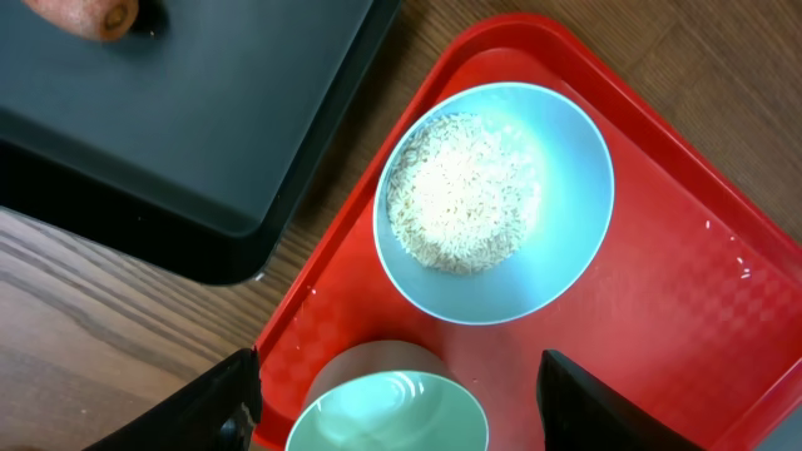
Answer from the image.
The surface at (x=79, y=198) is 1.7 cm above the tabletop.
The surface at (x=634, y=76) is 0.0 cm above the tabletop.
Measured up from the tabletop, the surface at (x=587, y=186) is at 3.8 cm.
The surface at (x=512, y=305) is 4.2 cm above the tabletop.
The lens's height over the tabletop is 22.4 cm.
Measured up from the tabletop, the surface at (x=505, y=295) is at 3.5 cm.
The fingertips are 14.6 cm off the tabletop.
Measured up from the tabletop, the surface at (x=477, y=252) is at 1.7 cm.
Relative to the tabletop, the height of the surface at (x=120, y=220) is 2.1 cm.
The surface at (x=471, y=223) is 1.9 cm above the tabletop.
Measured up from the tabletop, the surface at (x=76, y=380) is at 0.0 cm.
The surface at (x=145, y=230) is 2.0 cm above the tabletop.
